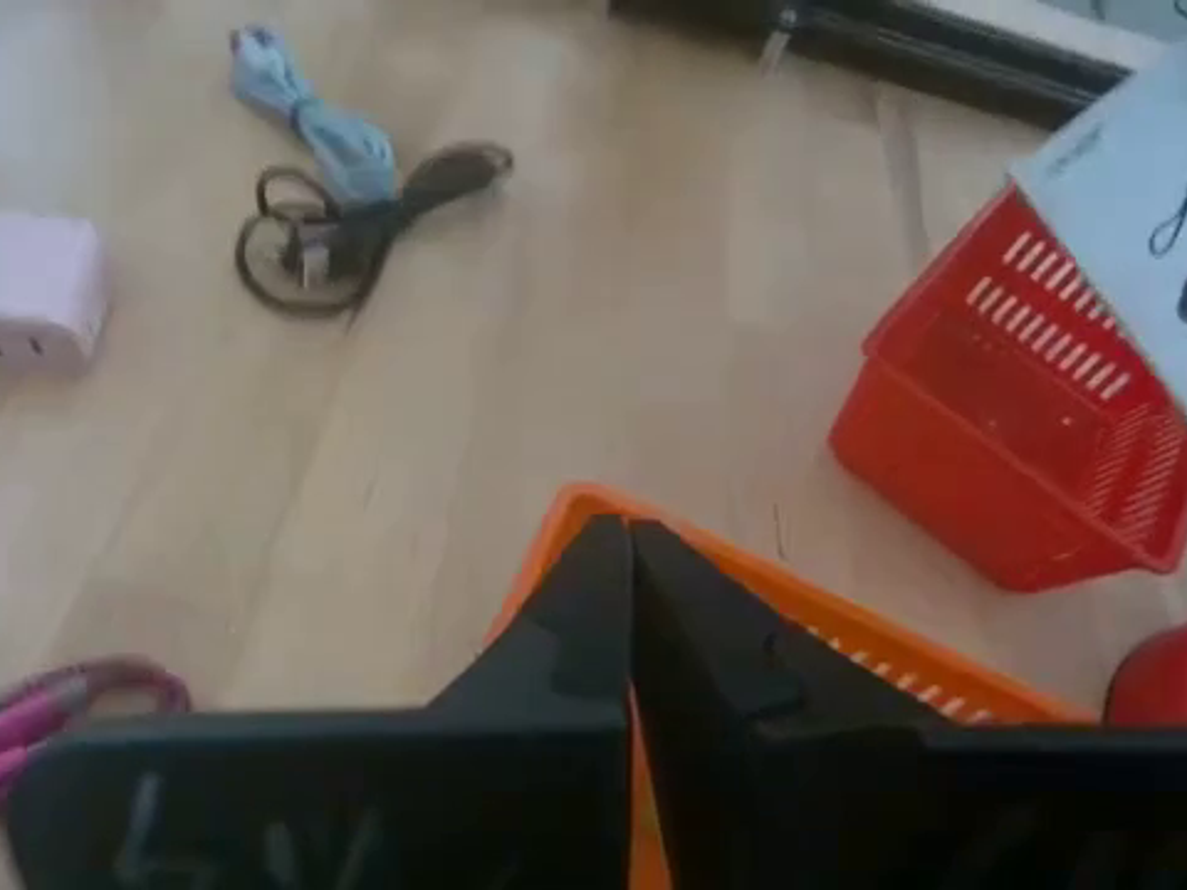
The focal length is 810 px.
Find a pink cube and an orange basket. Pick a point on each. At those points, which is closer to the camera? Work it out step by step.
Pink cube: pixel (18, 292), depth ≈ 24.2 cm
Orange basket: pixel (859, 629), depth ≈ 21.4 cm
Compare the depths: 21.4 < 24.2
Closer: orange basket
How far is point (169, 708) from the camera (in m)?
0.208
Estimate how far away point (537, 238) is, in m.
0.348
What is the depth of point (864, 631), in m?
0.213
